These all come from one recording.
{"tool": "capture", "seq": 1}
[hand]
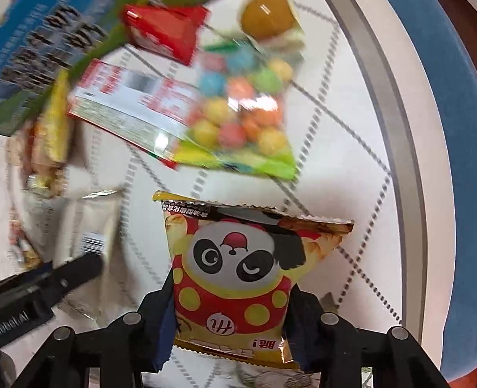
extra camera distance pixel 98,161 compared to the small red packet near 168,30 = 3.8 cm.
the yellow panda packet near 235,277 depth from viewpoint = 8.1 cm.
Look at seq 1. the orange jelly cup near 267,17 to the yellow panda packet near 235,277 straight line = 15.2 cm.
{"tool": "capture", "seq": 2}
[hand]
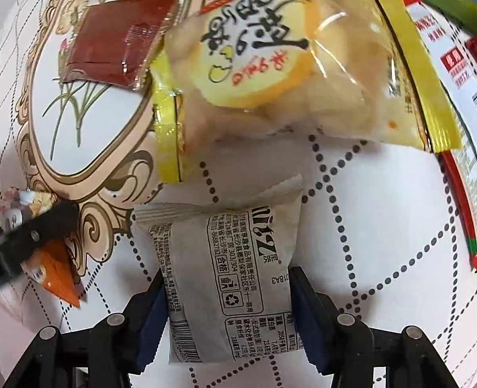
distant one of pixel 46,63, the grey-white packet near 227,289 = Pixel 46,63.
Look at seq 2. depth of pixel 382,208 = 8.6 cm.
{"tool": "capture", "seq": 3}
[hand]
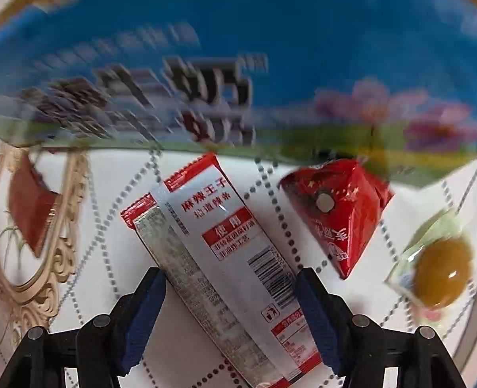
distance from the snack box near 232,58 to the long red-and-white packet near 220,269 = 9.6 cm.
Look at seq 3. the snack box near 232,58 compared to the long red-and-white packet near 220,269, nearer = The snack box.
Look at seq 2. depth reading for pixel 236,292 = 8.8 cm.
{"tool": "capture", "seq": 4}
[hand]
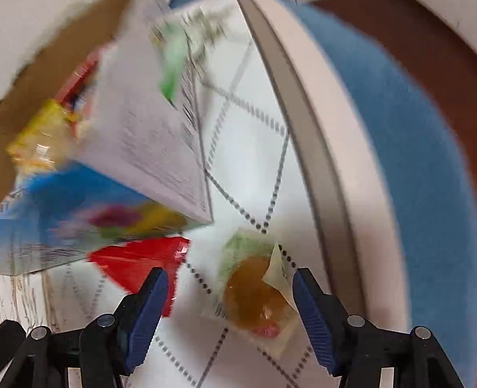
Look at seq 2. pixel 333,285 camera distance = 9.5 cm.
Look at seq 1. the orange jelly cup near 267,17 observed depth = 12.8 cm.
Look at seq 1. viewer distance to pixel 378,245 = 12.7 cm.
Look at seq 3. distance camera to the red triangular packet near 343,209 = 10.7 cm.
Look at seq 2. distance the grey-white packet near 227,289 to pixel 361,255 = 5.6 cm.
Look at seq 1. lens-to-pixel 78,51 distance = 17.7 cm.
